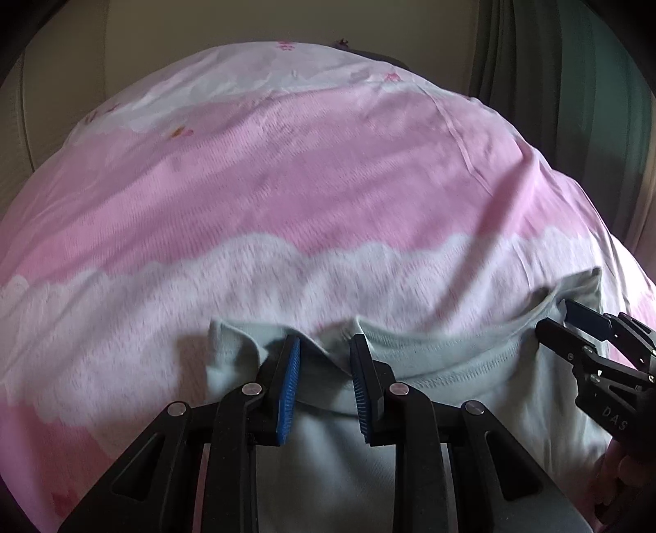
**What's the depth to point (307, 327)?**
Approximately 12.1 cm.

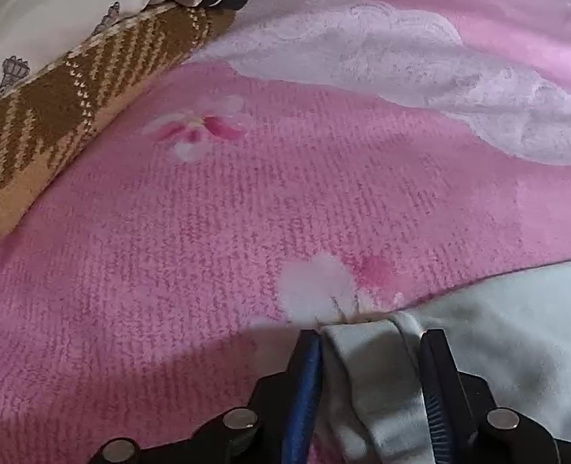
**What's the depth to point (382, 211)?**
Approximately 15.0 cm.

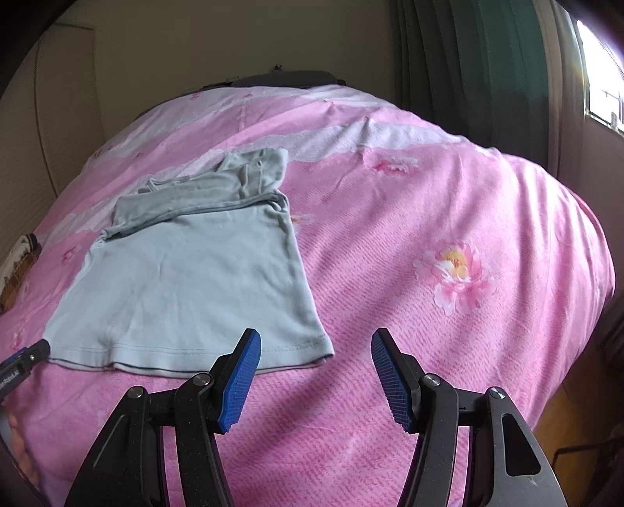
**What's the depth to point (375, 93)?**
Approximately 183.0 cm.

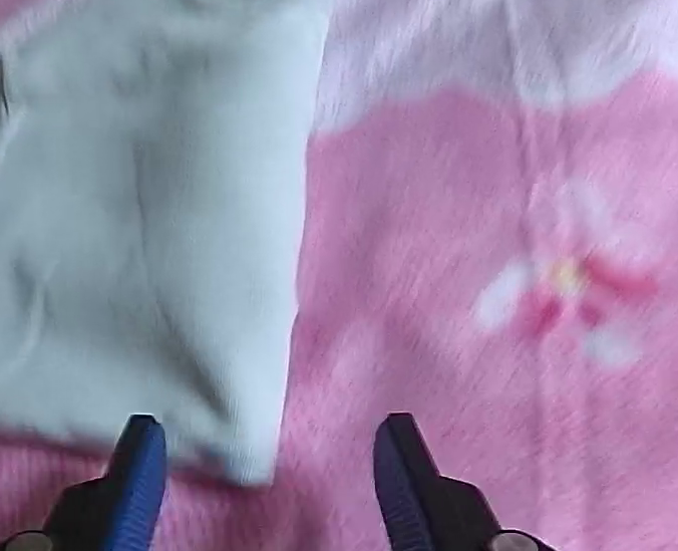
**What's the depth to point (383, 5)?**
Approximately 21.9 cm.

